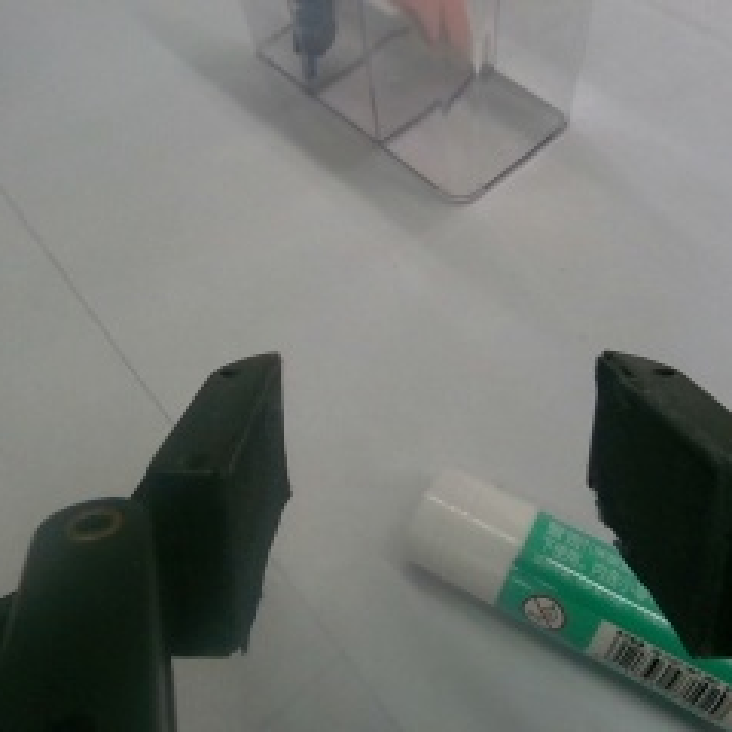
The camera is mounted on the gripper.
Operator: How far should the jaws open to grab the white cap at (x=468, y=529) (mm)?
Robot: 24 mm
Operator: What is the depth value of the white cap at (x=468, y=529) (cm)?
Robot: 15.5 cm
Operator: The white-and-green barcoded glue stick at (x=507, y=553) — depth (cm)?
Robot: 15.1 cm
